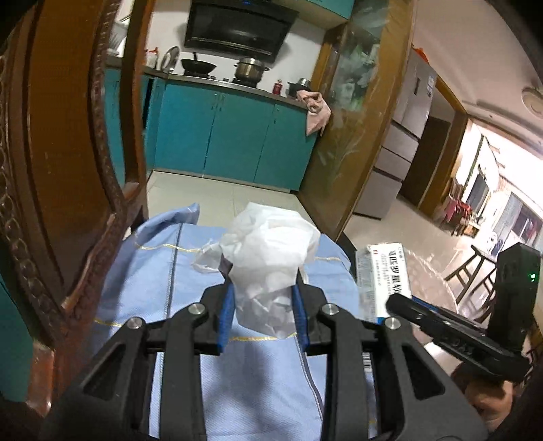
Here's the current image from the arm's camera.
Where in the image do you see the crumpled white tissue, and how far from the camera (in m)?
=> [272, 244], 0.108 m
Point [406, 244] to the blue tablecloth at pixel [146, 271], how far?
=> 2.186 m
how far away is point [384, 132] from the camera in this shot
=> 0.922 m
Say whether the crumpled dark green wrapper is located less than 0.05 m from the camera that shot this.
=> can't see any crumpled dark green wrapper
